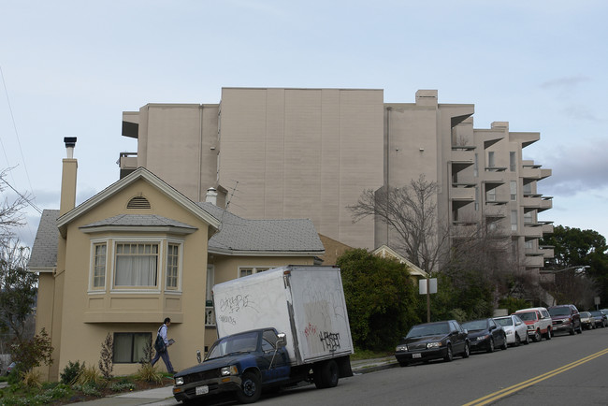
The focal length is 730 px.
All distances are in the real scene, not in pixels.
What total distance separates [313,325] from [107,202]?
978 cm

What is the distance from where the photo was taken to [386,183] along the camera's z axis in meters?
61.8

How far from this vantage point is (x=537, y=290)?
70125 millimetres

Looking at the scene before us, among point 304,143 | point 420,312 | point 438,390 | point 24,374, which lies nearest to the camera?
point 438,390

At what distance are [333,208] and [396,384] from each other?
4157cm

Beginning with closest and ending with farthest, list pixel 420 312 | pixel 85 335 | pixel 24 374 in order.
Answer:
pixel 24 374 → pixel 85 335 → pixel 420 312

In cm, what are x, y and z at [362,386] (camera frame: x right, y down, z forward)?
(132, 416, 1658)

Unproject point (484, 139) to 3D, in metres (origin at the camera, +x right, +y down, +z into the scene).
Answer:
(18.69, -6.55, 75.94)

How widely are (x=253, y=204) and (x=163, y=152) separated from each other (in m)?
10.5

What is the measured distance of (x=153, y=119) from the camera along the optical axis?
63531mm

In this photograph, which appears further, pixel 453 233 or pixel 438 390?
pixel 453 233

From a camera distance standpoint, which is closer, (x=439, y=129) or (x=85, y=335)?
(x=85, y=335)

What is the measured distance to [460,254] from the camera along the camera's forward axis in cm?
4256

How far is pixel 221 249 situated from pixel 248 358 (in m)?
11.5

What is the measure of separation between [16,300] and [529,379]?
94.6ft

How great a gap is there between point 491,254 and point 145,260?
30977 mm

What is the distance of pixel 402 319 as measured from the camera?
2973 cm

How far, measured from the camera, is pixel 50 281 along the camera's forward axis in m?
25.5

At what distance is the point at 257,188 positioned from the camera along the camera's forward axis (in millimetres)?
58219

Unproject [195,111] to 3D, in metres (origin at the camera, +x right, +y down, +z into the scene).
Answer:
(-9.49, -7.94, 63.72)

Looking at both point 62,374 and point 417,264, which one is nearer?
point 62,374

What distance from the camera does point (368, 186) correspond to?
57969 millimetres

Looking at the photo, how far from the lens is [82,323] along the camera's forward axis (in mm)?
22188
